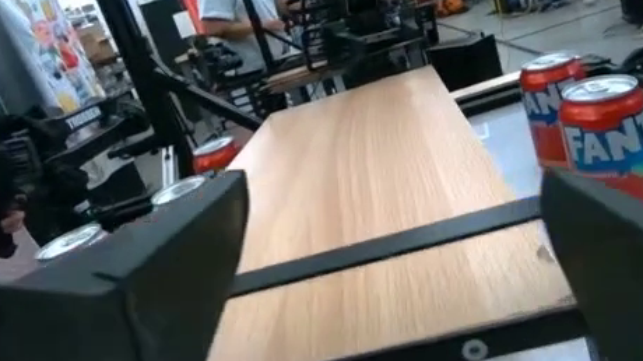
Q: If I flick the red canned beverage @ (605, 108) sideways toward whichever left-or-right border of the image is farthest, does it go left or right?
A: left
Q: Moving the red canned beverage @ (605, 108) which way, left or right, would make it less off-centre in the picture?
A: left
